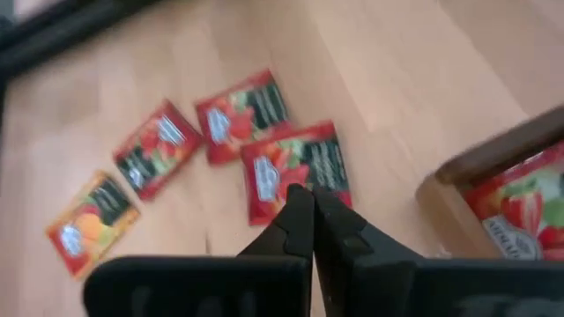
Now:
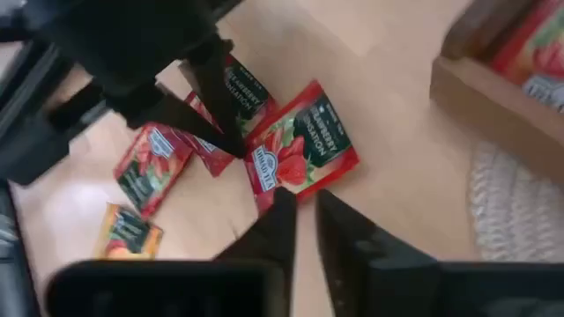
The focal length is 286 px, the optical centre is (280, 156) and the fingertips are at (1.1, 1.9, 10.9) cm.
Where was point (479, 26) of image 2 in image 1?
[470, 168]
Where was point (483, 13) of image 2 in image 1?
[474, 162]
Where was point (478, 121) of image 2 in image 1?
[445, 230]
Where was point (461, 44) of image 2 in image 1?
[452, 175]
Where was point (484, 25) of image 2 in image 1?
[474, 167]
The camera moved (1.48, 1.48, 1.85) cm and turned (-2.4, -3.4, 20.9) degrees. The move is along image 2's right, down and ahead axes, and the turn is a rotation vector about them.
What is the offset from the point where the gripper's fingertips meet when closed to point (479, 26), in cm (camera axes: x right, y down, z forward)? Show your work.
In image 1: (470, 168)
Lens distortion: small
With the camera's turn undone = (470, 168) rotated by (2.4, 3.4, -20.9) degrees = (485, 82)
Parallax in y = 82 - 26 = 56 px
Pixels from centre = 82 - 156 = -74 px
Depth = (focal length · move down - pixels from centre · move ahead) / parallax = (286 · 1.48 - (-74) · 1.85) / 56 = (423.28 - (-136.9)) / 56 = 560.18 / 56 = 10.0 cm
Right of the camera = (x - centre x) · depth / focal length = (479 - 280) · 10.0 / 286 = 7.0 cm
Down from the camera = (y - centre y) · depth / focal length = (26 - 156) · 10.0 / 286 = -4.5 cm
From the fingertips = (right, down, depth) - fingertips = (7.0, -4.5, 10.0) - (1.1, 1.9, 10.9) = (5.9, -6.4, -0.9) cm
Is that point where the fingertips would close? no
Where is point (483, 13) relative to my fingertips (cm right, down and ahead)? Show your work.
In image 1: (474, 162)
Lens distortion: small
With the camera's turn undone = (474, 162) rotated by (2.4, 3.4, -20.9) degrees = (487, 74)
Parallax in y = 74 - 13 = 61 px
Pixels from centre = 74 - 156 = -82 px
Depth = (focal length · move down - pixels from centre · move ahead) / parallax = (286 · 1.48 - (-82) · 1.85) / 61 = (423.28 - (-151.7)) / 61 = 574.98 / 61 = 9.4 cm
Right of the camera = (x - centre x) · depth / focal length = (483 - 280) · 9.4 / 286 = 6.7 cm
Down from the camera = (y - centre y) · depth / focal length = (13 - 156) · 9.4 / 286 = -4.7 cm
From the fingertips = (right, down, depth) - fingertips = (6.7, -4.7, 9.4) - (1.1, 1.9, 10.9) = (5.6, -6.6, -1.5) cm
Is that point where the fingertips would close? no
